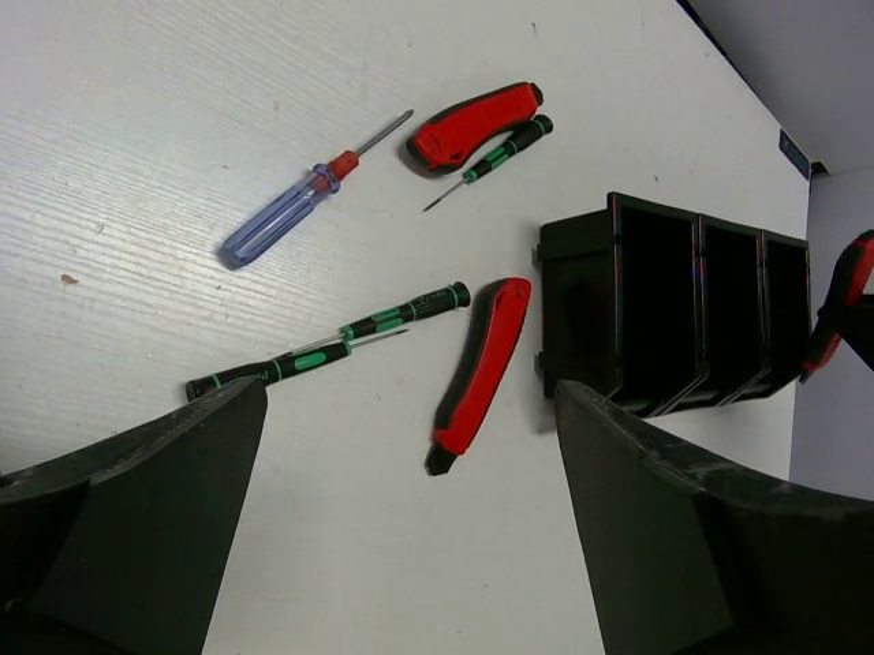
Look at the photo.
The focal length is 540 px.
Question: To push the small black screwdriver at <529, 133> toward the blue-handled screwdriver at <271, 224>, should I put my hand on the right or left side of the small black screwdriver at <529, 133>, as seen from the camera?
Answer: Right.

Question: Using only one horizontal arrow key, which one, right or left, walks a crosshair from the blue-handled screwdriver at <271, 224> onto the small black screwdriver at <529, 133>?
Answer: Right.

